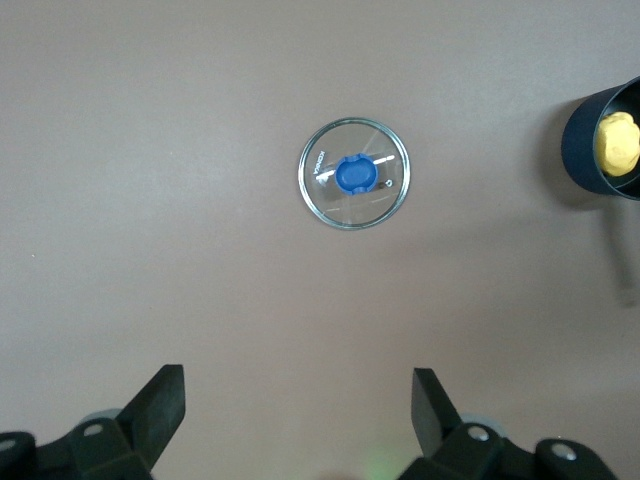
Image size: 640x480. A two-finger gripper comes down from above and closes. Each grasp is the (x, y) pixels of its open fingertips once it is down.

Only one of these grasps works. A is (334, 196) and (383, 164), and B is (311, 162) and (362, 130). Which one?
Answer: A

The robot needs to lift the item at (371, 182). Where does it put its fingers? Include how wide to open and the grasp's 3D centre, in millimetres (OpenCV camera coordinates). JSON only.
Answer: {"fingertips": [[352, 148], [356, 199]], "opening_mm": 76, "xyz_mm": [47, -105, 584]}

